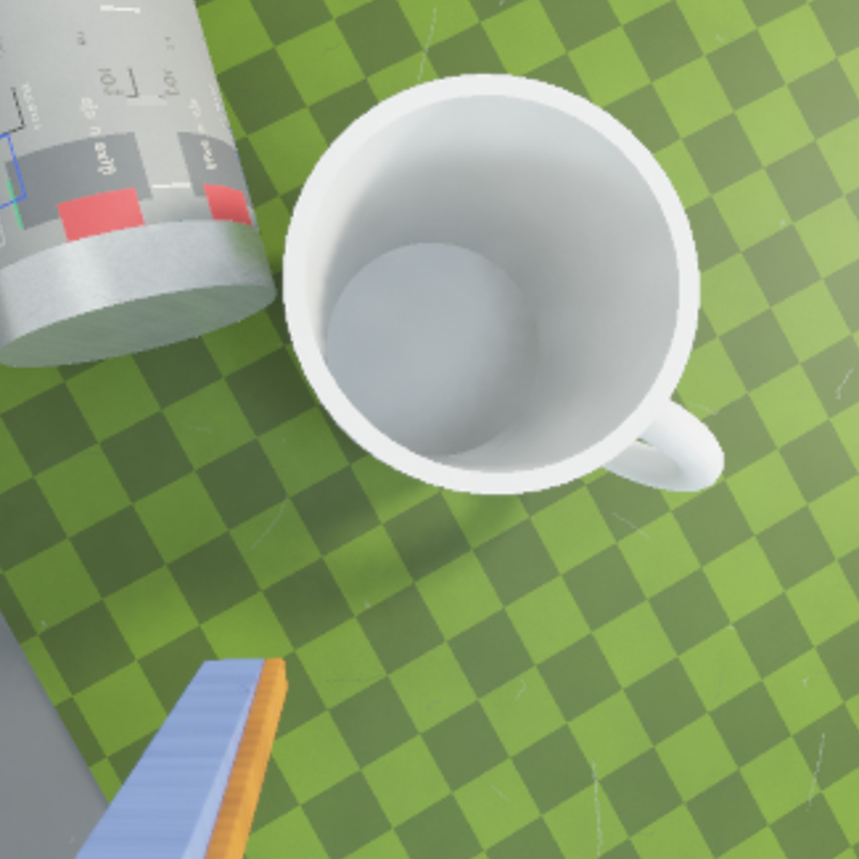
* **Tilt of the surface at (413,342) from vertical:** 90 degrees
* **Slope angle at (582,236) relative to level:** 87 degrees
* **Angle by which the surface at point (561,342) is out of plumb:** 4 degrees
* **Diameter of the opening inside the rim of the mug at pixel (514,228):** 7.2cm
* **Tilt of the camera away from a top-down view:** 7 degrees
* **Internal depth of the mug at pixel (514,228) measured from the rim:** 9.7cm
